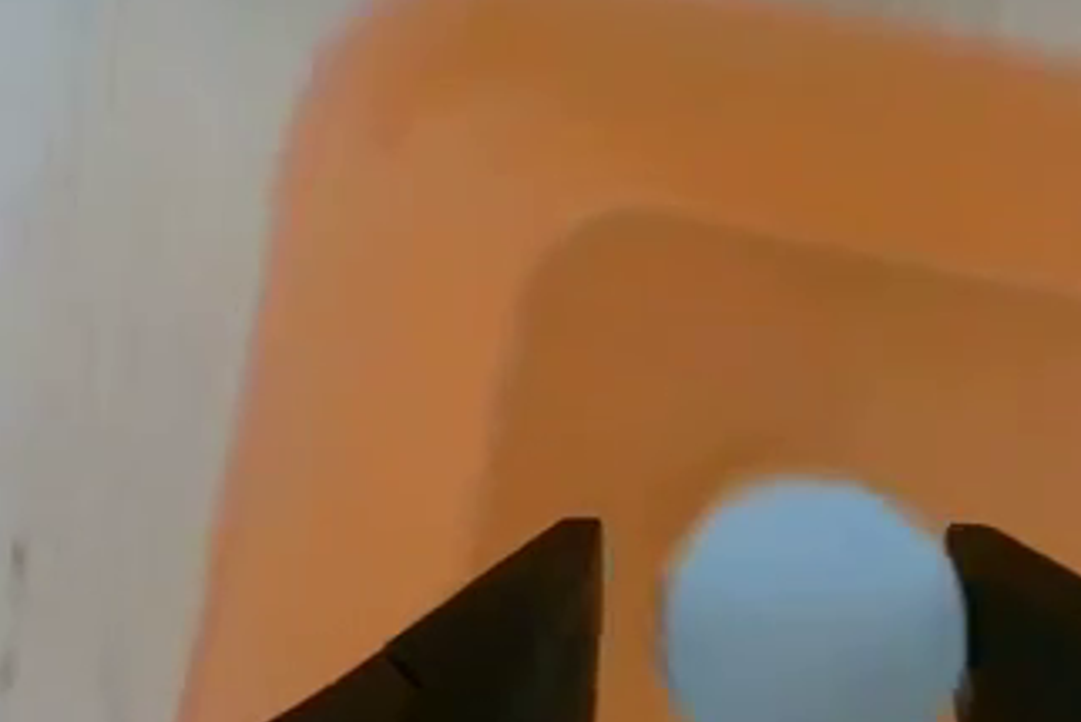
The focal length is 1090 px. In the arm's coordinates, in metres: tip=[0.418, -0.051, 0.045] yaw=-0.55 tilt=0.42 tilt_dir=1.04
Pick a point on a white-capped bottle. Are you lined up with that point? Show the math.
White-capped bottle: at (810, 629)
Going straight down, the gripper lands at: (777, 580)
Offset right in the image ~ 0.001 m
Offset up in the image ~ -0.002 m
Image right, in the arm's axes = (cos(yaw), sin(yaw)) = (cos(-0.55), sin(-0.55)) = (0.853, -0.523)
Image up, in the arm's axes = (-sin(yaw), cos(yaw)) = (0.523, 0.853)
Move = offset right * image right + offset up * image up = 0.001 * (0.853, -0.523) + (-0.002) * (0.523, 0.853) = (0.000, -0.002) m
Target = tip + move = (0.418, -0.051) + (0.000, -0.002) = (0.418, -0.053) m
Length of the move = sqrt(0.000**2 + (-0.002)**2) = 0.002 m
Lined up (within 0.02 m)? 0.002 < 0.02, so yes
